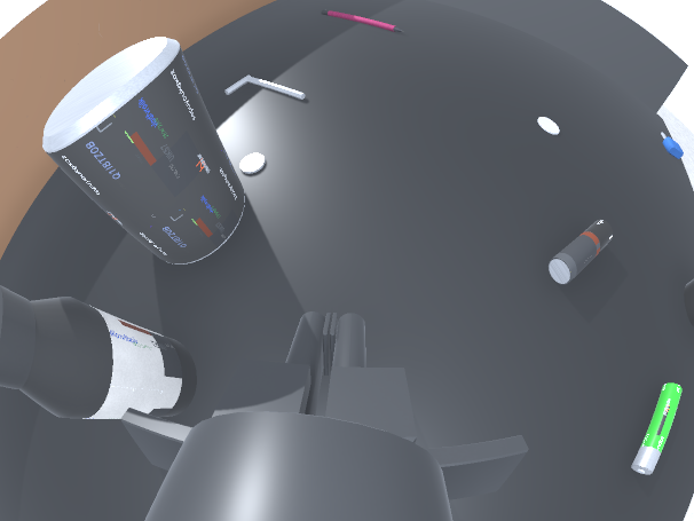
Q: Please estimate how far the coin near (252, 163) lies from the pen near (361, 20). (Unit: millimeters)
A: Around 289 millimeters.
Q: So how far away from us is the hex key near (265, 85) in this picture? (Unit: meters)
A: It's about 0.227 meters away.
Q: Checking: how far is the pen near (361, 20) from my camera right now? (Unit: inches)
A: The camera is 11.6 inches from the pen near (361, 20).
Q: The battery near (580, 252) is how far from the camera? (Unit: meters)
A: It's about 0.134 meters away.
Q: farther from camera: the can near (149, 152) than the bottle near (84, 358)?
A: yes
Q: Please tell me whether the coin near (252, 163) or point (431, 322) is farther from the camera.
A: That would be the coin near (252, 163).
